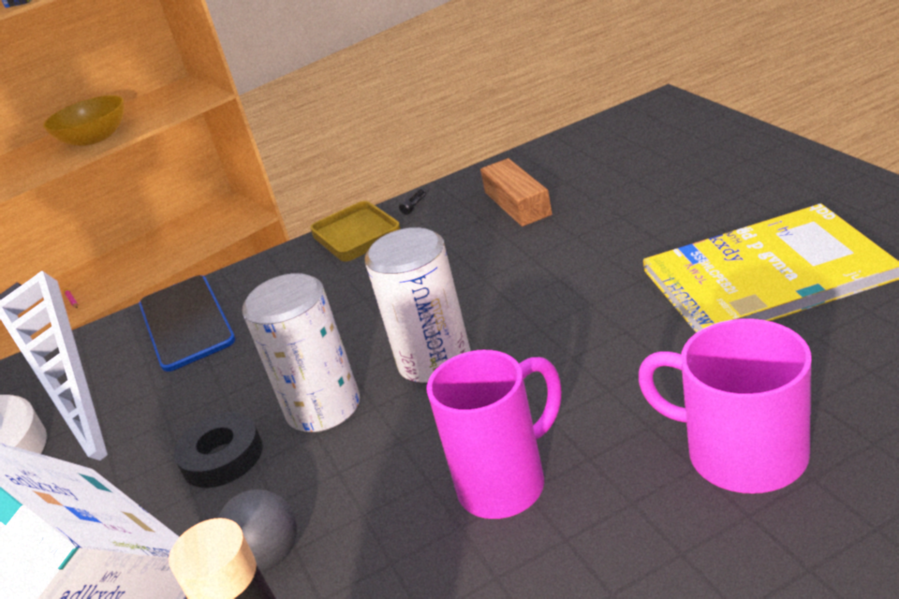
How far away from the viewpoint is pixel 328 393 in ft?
2.471

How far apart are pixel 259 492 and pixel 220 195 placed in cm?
145.4

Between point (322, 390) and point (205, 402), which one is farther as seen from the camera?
point (205, 402)

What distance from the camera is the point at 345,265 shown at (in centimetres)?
99.5

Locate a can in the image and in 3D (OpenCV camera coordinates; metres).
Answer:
[302,352], at (-0.115, 0.041, 0.725)

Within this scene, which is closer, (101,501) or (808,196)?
(101,501)

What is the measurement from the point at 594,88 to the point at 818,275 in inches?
108.33

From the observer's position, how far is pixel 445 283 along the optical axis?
2.476ft

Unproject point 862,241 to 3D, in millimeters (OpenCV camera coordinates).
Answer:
(363, -51, 813)

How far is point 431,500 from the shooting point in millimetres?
685

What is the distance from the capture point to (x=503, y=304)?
2.863ft

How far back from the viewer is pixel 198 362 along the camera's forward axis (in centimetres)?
89.9

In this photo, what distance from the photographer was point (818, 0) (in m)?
3.675

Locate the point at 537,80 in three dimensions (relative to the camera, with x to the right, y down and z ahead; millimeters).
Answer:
(343, -848, 3594)

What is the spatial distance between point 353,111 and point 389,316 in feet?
10.115

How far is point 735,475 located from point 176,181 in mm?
1565

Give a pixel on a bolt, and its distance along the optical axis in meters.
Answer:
(411, 202), 1.060 meters

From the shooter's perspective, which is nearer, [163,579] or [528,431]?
[163,579]

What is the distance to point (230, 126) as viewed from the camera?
1.828 m
